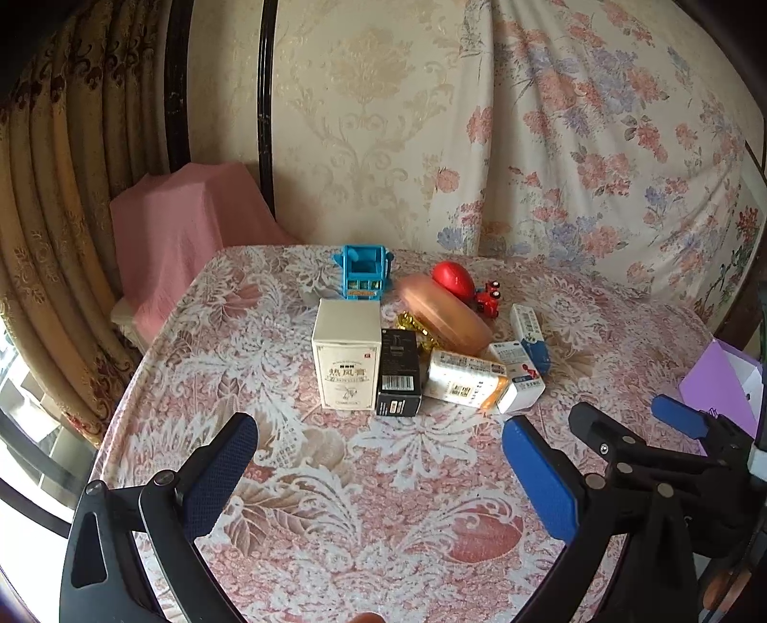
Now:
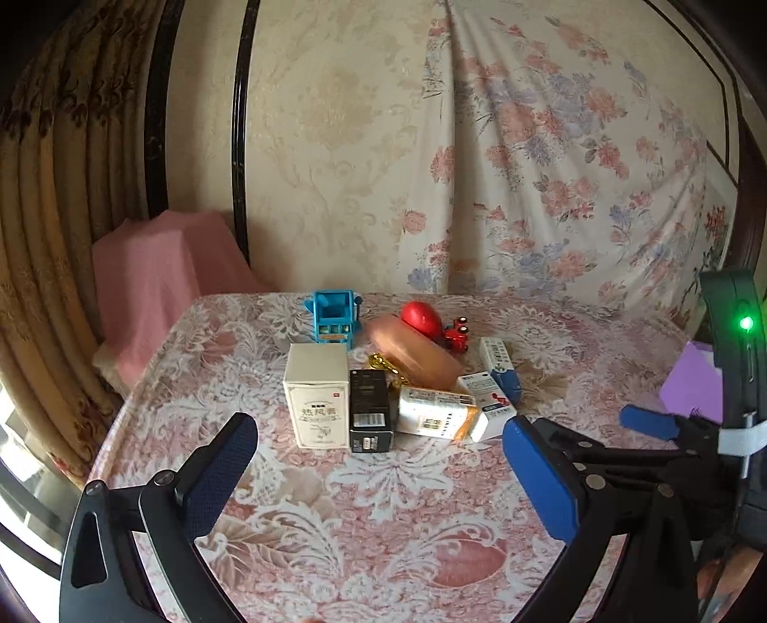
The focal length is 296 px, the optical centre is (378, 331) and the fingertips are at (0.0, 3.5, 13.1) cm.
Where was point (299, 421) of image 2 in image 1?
[325, 380]
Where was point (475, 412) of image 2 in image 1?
[506, 383]
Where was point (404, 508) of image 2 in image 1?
[426, 477]
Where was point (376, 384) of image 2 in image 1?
[406, 345]
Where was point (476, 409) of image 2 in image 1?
[507, 379]
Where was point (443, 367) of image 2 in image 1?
[474, 332]
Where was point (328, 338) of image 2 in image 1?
[357, 294]
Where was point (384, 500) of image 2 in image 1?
[407, 467]
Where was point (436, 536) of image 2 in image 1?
[456, 508]
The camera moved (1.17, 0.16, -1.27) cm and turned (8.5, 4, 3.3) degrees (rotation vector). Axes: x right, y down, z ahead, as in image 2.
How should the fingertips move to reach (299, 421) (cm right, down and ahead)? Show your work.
In image 1: (325, 380)
Lens distortion: too large to triangulate
Depth by eye: about 24.3 cm
Right of the camera: about -6.8 cm
Down from the camera: about 7.8 cm
Offset = (right, down, depth) - fingertips = (-6.8, 7.8, 24.3) - (0.0, 3.5, 13.1) = (-6.8, 4.3, 11.2) cm
Between the fingers? no
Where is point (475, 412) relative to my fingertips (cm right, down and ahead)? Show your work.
In image 1: (506, 383)
Lens distortion: too large to triangulate
Depth by eye: about 26.2 cm
Right of the camera: about 9.2 cm
Down from the camera: about 7.7 cm
Offset = (right, down, depth) - fingertips = (9.2, 7.7, 26.2) - (0.0, 3.5, 13.1) = (9.2, 4.2, 13.1) cm
Between the fingers? no
